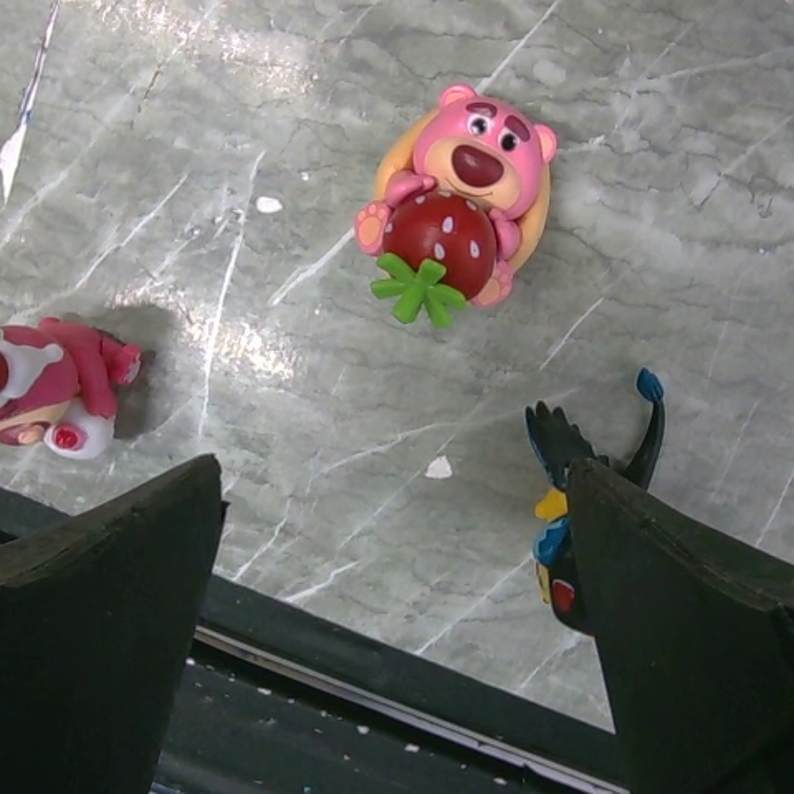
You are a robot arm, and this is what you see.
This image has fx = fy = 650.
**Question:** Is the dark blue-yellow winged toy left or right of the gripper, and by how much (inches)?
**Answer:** Right: 1.9 inches.

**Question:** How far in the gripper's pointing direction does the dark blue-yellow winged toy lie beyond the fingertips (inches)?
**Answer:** 1.2 inches.

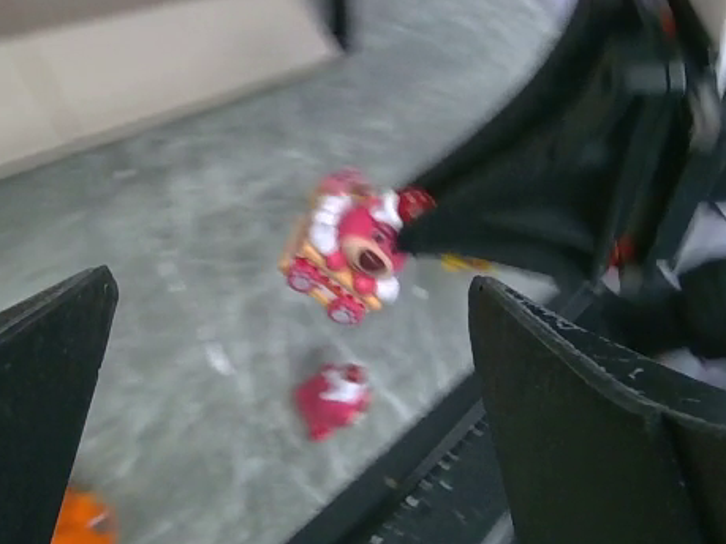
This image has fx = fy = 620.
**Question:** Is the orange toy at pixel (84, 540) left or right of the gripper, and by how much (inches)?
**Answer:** Left: 3.8 inches.

